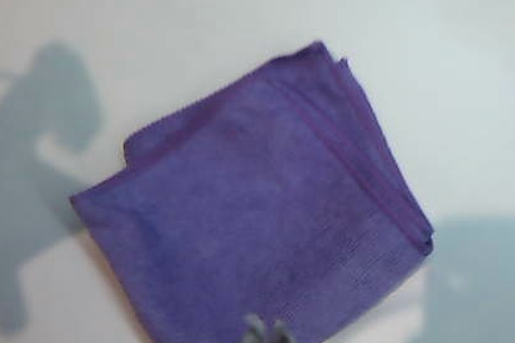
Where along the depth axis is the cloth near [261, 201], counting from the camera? approx. 32.8 centimetres
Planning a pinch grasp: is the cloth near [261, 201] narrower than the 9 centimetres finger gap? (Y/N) N
